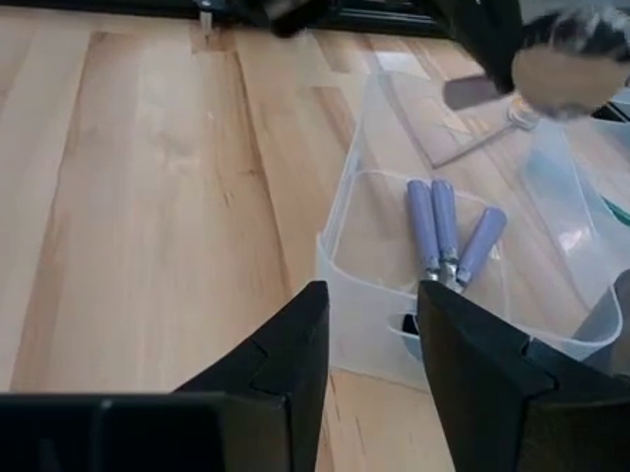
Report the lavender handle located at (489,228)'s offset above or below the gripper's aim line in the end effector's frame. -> You'd move 71 mm down.
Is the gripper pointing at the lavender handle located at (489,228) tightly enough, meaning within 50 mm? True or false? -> false
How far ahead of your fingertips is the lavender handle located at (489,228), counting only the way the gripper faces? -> Estimated 218 mm.
